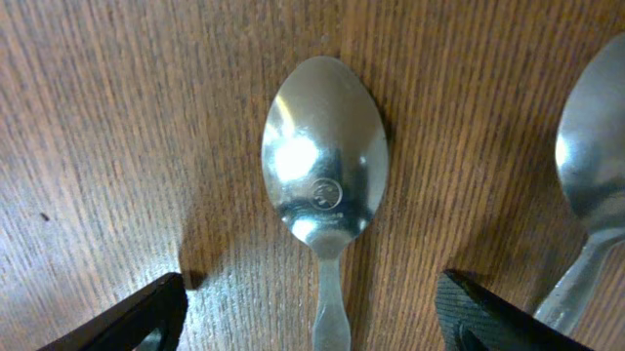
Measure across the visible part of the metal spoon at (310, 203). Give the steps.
Actual size ≈ 2.6 cm
Endpoints: (271, 203), (379, 203)
Size in the image = 379 - 271 = 108 px
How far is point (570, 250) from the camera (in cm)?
9.1
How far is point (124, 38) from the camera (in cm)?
7.3
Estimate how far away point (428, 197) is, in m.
0.086
